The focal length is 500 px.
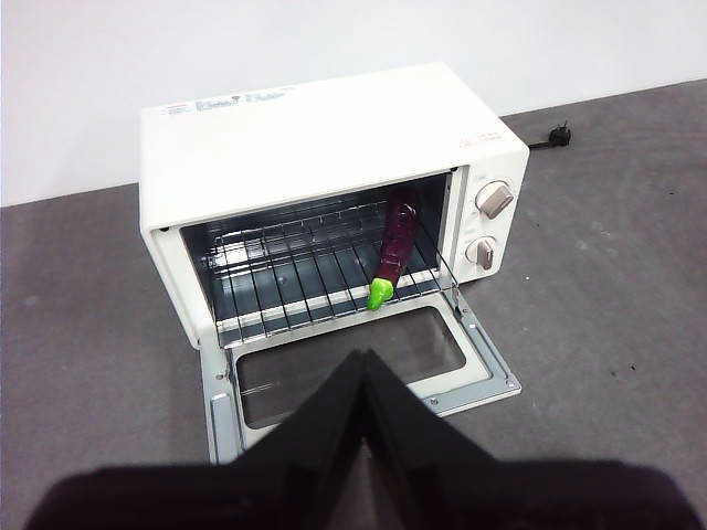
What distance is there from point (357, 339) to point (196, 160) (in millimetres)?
260

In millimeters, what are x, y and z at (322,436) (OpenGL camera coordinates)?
(-7, -29, -86)

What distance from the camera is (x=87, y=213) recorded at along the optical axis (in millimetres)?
751

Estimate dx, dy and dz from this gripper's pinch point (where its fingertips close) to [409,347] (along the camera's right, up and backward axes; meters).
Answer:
(0.052, -0.063, -0.444)

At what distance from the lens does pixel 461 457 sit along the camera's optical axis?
0.078 metres

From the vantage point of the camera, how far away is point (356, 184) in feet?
1.438

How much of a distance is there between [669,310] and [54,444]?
0.686 metres

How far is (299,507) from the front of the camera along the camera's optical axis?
0.062 metres

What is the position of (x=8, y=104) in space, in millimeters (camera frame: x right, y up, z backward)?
(-475, 217, -673)

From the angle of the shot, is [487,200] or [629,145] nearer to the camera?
[487,200]

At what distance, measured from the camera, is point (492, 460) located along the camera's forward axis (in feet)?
0.254

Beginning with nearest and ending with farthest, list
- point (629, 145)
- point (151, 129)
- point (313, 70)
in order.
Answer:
point (151, 129) → point (313, 70) → point (629, 145)

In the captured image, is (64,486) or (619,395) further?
(619,395)

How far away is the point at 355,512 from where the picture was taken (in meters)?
0.449

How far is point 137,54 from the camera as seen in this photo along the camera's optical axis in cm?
67.8

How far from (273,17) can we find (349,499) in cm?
72.0

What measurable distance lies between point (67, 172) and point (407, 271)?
547 mm

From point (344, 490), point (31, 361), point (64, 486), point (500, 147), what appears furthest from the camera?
point (31, 361)

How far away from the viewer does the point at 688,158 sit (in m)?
0.810

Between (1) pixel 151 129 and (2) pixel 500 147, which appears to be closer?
(2) pixel 500 147

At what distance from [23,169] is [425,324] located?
0.630m

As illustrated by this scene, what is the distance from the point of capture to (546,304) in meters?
0.607

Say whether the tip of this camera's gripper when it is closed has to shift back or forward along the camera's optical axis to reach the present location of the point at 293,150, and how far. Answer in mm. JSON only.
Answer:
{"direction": "forward", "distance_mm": 354}

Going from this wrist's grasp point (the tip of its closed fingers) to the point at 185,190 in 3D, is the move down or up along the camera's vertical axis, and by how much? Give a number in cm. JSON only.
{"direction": "up", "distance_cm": 9.5}

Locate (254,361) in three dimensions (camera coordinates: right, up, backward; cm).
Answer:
(-12.0, -10.7, -55.9)

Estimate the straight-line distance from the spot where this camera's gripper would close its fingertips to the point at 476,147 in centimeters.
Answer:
39.3

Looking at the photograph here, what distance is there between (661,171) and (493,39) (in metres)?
0.337
